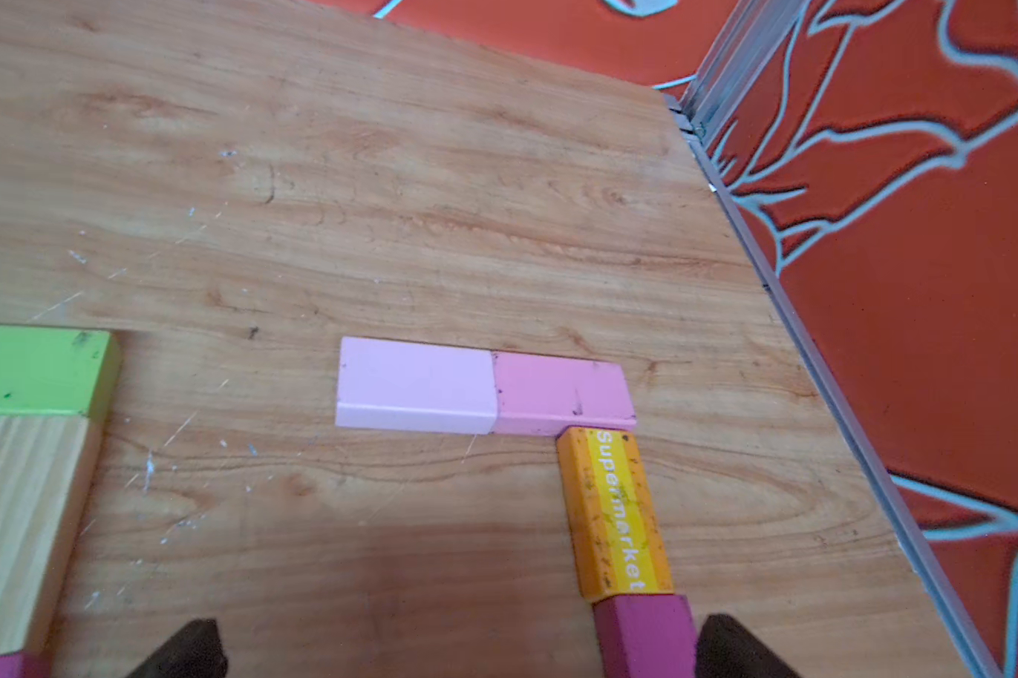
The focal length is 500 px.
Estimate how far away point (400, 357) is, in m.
0.193
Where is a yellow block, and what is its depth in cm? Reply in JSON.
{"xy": [622, 564], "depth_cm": 17.0}
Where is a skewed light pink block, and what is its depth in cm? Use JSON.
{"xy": [405, 385], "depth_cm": 18.7}
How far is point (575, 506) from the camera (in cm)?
18.4
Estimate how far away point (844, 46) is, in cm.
34.2
